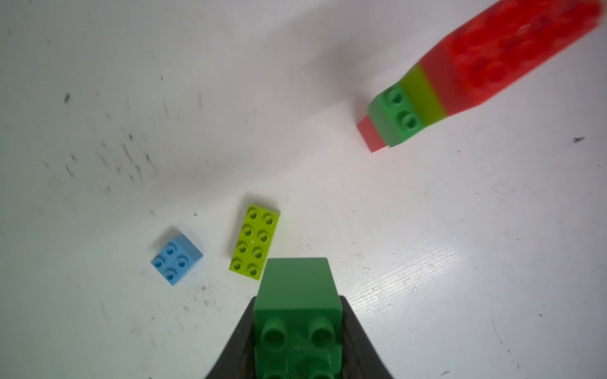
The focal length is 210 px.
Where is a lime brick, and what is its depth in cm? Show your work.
Position in the image: (254, 241)
Endpoints: (244, 275), (264, 208)
Size in the image = √((264 − 244)² + (275 − 208)²) = 70 px
Physical size ≈ 6.4 cm
Depth = focal length × physical size ÷ size in the image = 210 × 6.4 ÷ 70 = 19.2 cm
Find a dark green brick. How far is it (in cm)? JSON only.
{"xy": [297, 288], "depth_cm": 8.5}
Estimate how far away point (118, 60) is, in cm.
22.6
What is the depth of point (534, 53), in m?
0.086
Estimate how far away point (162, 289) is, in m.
0.225
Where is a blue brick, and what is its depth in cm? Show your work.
Position in the image: (176, 259)
Endpoints: (164, 246), (188, 270)
Size in the image = √((188 − 164)² + (270 − 246)²) = 34 px
Physical size ≈ 3.2 cm
Depth = focal length × physical size ÷ size in the image = 210 × 3.2 ÷ 34 = 19.8 cm
